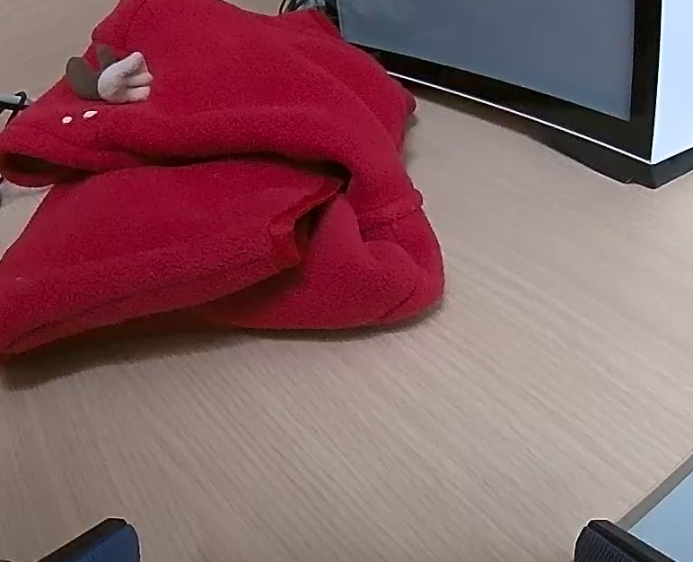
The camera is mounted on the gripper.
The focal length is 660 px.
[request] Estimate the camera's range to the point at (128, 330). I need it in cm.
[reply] It's about 32 cm away.
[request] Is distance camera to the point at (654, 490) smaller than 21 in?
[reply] Yes.
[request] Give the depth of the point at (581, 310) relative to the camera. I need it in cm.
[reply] Looks like 30 cm.
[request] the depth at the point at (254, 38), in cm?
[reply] Looks like 36 cm.
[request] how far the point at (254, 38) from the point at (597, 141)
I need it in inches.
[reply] roughly 9 in
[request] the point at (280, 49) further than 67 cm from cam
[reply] No.
